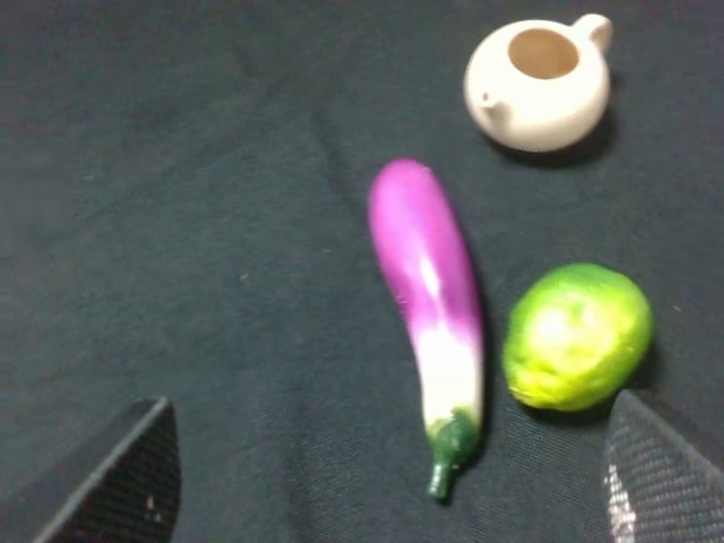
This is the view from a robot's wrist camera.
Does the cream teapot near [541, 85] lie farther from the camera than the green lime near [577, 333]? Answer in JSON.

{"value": true}

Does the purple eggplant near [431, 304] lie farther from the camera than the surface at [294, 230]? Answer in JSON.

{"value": false}

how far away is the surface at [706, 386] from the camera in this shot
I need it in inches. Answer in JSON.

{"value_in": 14.7}

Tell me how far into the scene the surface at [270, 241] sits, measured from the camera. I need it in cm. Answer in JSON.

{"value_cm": 42.9}

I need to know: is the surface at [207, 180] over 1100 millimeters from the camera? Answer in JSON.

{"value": false}

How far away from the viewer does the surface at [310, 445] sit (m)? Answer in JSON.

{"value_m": 0.361}

